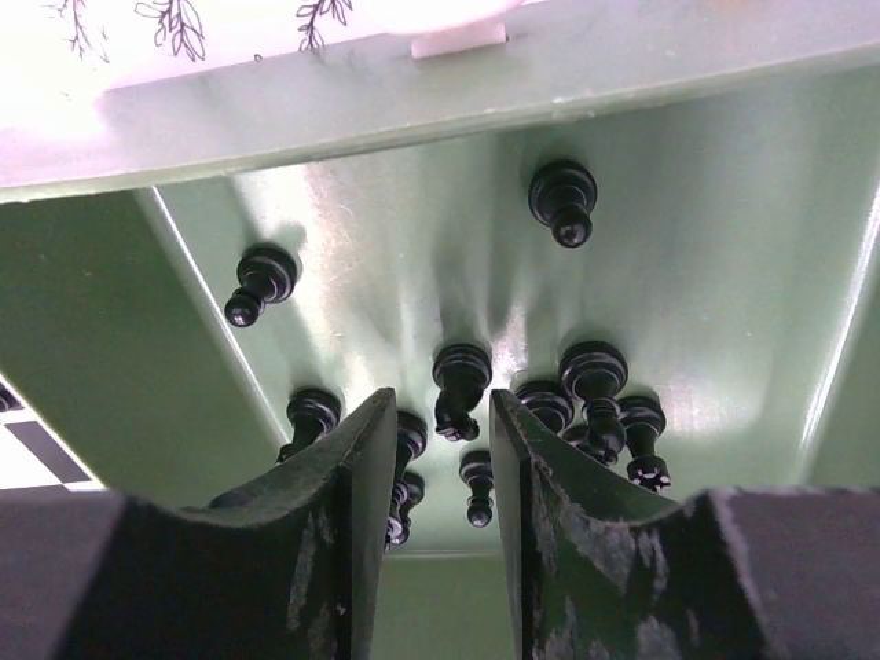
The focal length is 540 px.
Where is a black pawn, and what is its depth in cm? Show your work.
Location: (267, 268)
Edge pixels: (238, 281), (288, 297)
Apparent span = √((288 - 238)² + (297 - 281)²) = 52 px
Actual span ≈ 1.3 cm
Distance from the camera = focal length · actual span / apparent span = 540 · 1.3 / 52 = 13.5 cm
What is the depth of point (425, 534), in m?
0.219
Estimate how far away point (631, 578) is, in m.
0.048
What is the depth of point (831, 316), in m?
0.141
